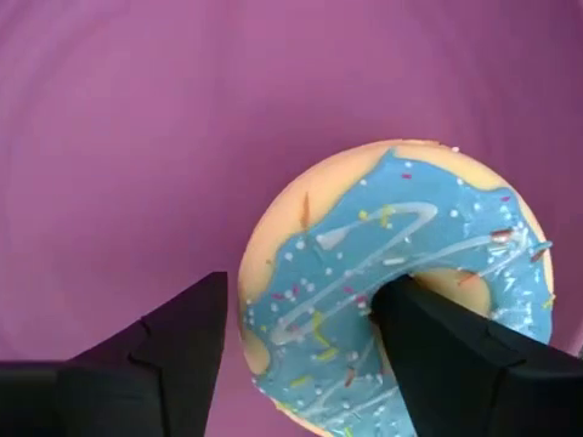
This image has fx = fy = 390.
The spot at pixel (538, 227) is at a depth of 9.1 cm.
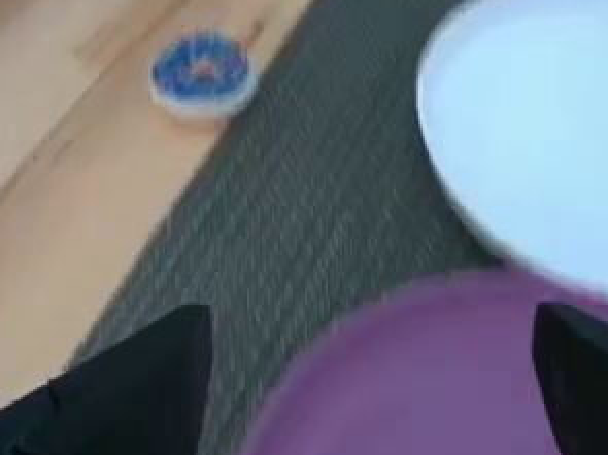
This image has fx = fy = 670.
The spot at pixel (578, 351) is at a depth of 8.9 cm.
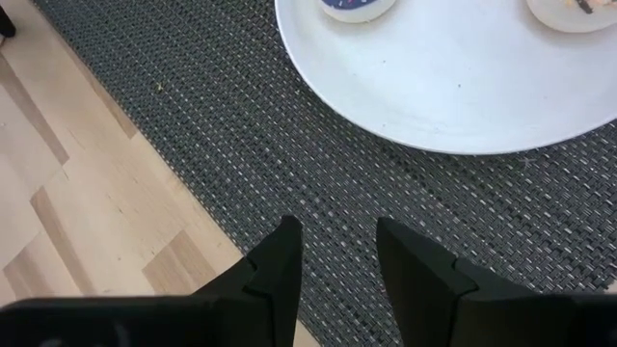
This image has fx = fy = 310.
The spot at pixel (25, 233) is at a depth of 22.0 cm.
